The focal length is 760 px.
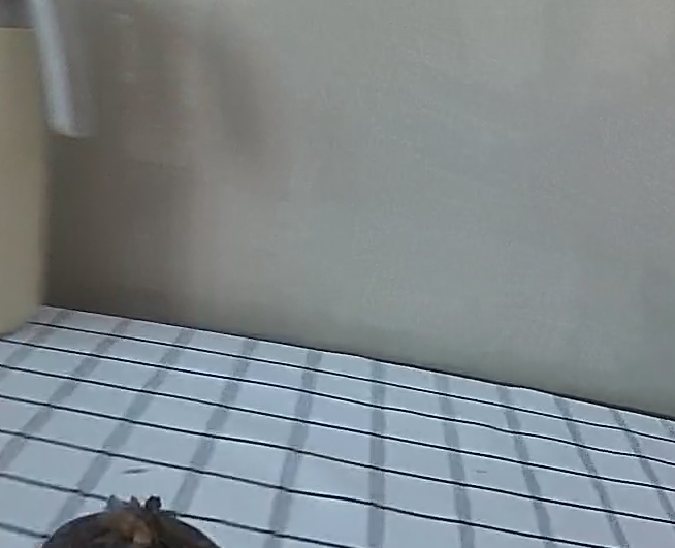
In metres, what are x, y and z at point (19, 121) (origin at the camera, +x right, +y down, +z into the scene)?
(-0.202, -0.107, 0.471)

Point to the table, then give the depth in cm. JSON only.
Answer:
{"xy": [512, 504], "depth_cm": 40.4}

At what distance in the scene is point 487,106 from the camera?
1.835 ft

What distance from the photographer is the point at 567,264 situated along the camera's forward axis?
58.2cm

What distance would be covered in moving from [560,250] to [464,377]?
12.6cm

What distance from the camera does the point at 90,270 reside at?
0.60 m

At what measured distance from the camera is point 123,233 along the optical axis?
59.1cm

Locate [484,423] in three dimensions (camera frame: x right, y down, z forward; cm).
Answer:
(10.0, 9.5, 50.2)

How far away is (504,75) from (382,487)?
319mm

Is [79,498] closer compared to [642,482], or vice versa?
[79,498]

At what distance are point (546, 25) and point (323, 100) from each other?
0.18 m

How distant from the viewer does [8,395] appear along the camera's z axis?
41.9cm

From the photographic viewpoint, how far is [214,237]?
58.9cm

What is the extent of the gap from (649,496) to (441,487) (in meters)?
0.15

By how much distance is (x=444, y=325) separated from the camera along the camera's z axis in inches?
23.51

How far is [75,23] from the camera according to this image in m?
0.55

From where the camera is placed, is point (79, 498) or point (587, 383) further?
point (587, 383)

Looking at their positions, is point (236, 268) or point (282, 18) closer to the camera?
point (282, 18)
